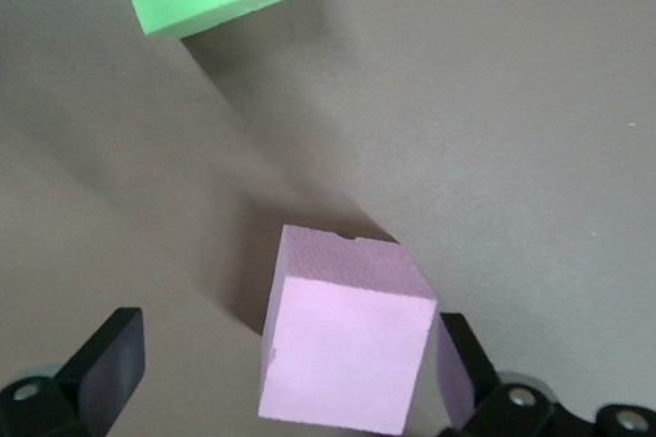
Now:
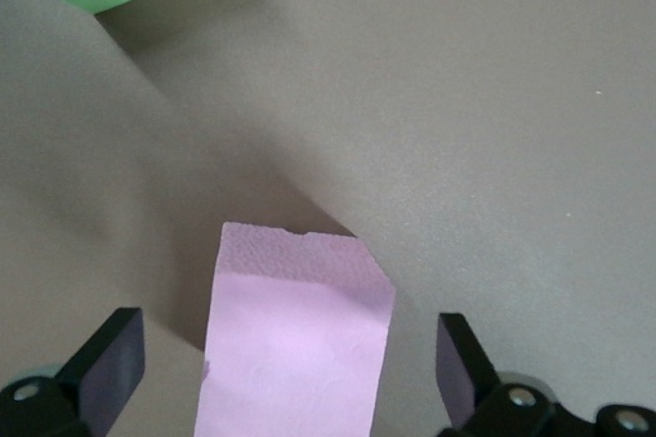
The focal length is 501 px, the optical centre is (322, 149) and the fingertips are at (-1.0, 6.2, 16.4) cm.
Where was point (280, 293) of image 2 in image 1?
[337, 296]
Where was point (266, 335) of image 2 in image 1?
[323, 331]
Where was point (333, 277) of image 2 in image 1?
[383, 285]
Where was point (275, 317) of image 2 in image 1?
[331, 316]
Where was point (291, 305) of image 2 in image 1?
[346, 307]
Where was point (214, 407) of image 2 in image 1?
[277, 387]
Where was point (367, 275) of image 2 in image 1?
[412, 283]
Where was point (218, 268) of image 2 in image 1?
[283, 269]
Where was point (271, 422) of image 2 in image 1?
[323, 402]
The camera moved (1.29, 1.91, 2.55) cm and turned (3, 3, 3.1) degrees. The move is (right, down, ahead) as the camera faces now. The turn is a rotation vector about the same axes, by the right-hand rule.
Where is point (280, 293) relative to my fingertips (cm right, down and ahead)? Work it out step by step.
In image 1: (337, 296)
Lens distortion: small
Without the rotation = (337, 296) rotated by (-3, -3, -3.1) degrees = (320, 325)
Disparity in x = 320 - 280 = 40 px
Pixels from centre = 320 - 322 = -2 px
Depth = (focal length × move right - pixels from centre × move ahead) / disparity = (501 × 1.29 - (-2) × 2.55) / 40 = (646.29 - (-5.1)) / 40 = 651.39 / 40 = 16.3 cm
Right of the camera = (x - centre x) × depth / focal length = (280 - 322) × 16.3 / 501 = -1.4 cm
Down from the camera = (y - centre y) × depth / focal length = (293 - 149) × 16.3 / 501 = 4.7 cm
Offset = (right, down, depth) - fingertips = (-1.4, 4.7, 16.3) - (-1.0, 6.2, 16.4) = (-0.4, -1.5, -0.1) cm
Between the fingers? maybe
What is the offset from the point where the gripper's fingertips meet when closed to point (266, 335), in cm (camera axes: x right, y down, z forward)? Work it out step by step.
In image 1: (323, 331)
Lens distortion: small
Without the rotation = (323, 331) rotated by (-3, -3, -3.1) degrees = (307, 362)
Disparity in x = 307 - 266 = 41 px
Pixels from centre = 307 - 322 = -15 px
Depth = (focal length × move right - pixels from centre × move ahead) / disparity = (501 × 1.29 - (-15) × 2.55) / 41 = (646.29 - (-38.25)) / 41 = 684.54 / 41 = 16.7 cm
Right of the camera = (x - centre x) × depth / focal length = (266 - 322) × 16.7 / 501 = -1.9 cm
Down from the camera = (y - centre y) × depth / focal length = (335 - 149) × 16.7 / 501 = 6.2 cm
Offset = (right, down, depth) - fingertips = (-1.9, 6.2, 16.7) - (-1.0, 6.2, 16.4) = (-0.9, 0.0, 0.3) cm
Between the fingers? yes
